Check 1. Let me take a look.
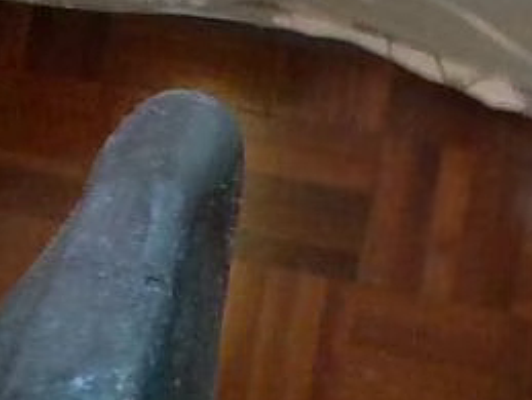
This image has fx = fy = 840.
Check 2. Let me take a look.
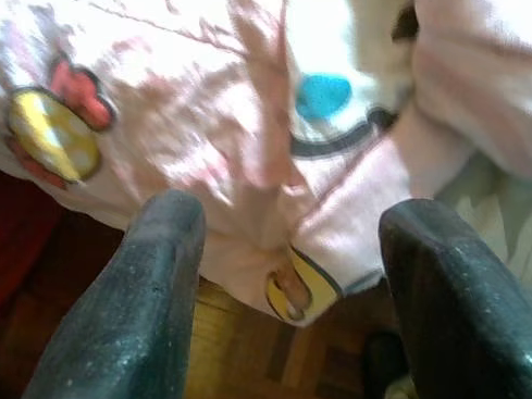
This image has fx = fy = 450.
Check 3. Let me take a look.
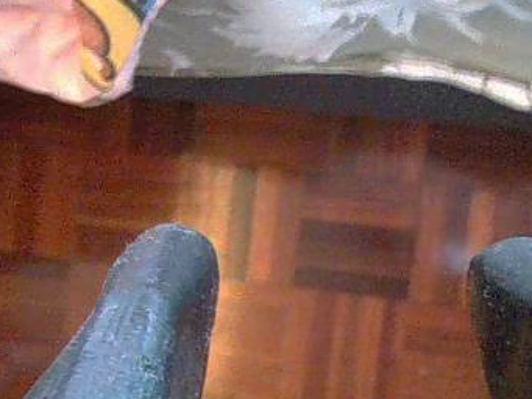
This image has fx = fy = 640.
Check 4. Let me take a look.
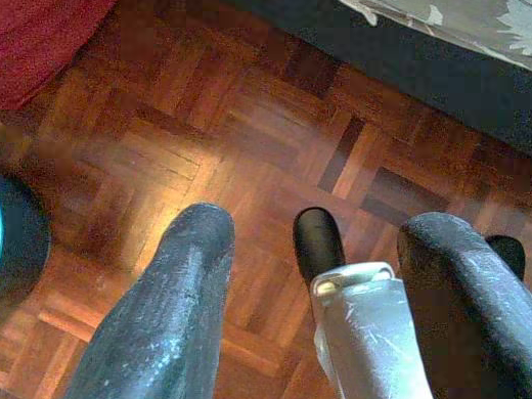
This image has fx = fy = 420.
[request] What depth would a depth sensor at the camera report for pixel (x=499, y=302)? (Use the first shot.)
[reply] 68.2 centimeters
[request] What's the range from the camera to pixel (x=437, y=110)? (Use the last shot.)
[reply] 66.2 centimeters
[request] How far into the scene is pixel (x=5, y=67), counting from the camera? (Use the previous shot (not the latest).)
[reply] 33.3 centimeters
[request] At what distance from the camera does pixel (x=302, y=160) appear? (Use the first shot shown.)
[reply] 70.3 centimeters
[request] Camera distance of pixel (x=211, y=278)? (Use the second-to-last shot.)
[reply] 9.7 centimeters
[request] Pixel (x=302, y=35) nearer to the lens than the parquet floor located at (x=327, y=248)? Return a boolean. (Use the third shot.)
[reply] true
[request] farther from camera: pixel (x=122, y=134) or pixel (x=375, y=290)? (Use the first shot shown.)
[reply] pixel (x=375, y=290)
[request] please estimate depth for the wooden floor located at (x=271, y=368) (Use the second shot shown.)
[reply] 65.5 centimeters
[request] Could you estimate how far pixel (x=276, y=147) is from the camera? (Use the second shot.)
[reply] 24.4 centimeters
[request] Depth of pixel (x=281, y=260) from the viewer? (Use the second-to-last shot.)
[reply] 69.3 centimeters
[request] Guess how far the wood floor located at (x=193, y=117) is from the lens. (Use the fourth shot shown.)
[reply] 67.5 centimeters
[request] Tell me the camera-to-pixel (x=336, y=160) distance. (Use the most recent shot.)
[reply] 66.8 centimeters
